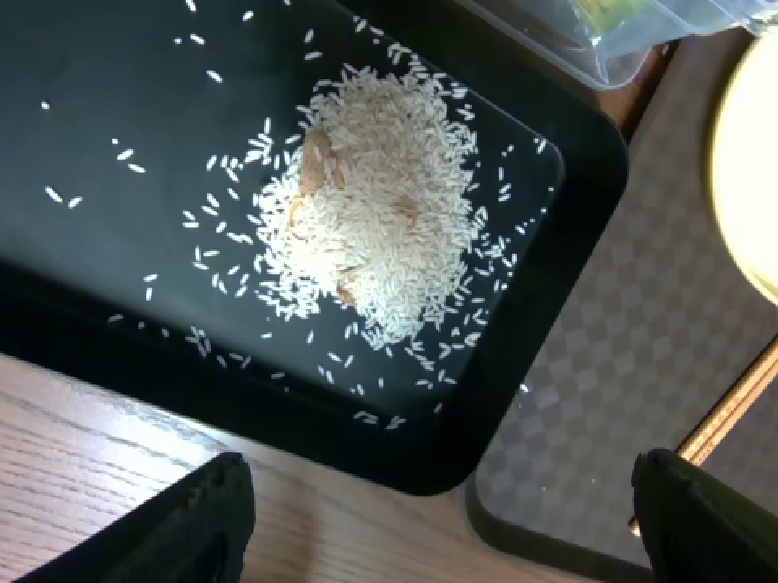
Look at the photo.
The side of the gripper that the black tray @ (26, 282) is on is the left.
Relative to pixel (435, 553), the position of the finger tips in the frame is higher.
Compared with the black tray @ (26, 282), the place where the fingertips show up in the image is lower.
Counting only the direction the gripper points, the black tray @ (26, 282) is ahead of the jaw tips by 0.122 m.
